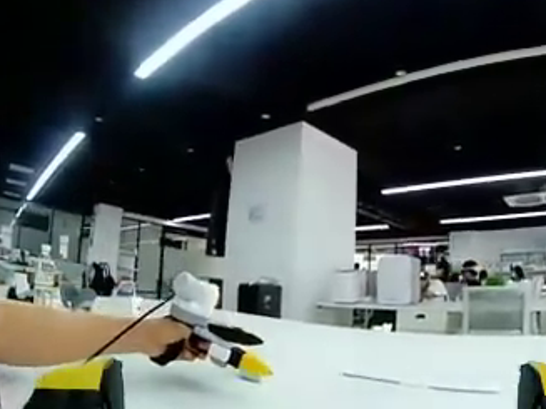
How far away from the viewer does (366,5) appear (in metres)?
2.210

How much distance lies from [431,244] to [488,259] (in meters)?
1.073

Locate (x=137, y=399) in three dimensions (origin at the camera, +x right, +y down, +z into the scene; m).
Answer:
(-0.191, 0.257, 0.399)

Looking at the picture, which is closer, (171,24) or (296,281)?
(171,24)

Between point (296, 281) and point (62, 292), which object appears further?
point (296, 281)

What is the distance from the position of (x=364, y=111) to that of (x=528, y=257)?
382.3cm

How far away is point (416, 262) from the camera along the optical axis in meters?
2.651

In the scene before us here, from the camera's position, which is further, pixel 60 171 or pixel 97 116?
pixel 60 171

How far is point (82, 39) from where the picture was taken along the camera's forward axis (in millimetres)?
2613

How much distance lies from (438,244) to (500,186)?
1.368 m

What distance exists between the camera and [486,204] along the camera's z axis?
5.022 m

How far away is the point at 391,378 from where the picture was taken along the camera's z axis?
0.558 meters

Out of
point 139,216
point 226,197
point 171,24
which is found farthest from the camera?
point 139,216

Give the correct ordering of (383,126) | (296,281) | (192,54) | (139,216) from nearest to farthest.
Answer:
(192,54)
(296,281)
(383,126)
(139,216)

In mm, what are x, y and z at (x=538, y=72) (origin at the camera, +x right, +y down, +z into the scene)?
(2334, -1239, 2352)

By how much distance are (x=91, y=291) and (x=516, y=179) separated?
5468 millimetres

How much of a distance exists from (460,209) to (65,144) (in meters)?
6.302

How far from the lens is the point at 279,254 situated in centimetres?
343.7

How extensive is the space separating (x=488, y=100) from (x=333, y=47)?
67.37 inches

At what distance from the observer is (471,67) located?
8.505ft

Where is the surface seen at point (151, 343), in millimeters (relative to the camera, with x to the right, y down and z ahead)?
(-192, 208, 489)

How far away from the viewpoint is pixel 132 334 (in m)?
0.469

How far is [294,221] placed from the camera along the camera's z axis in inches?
134.26
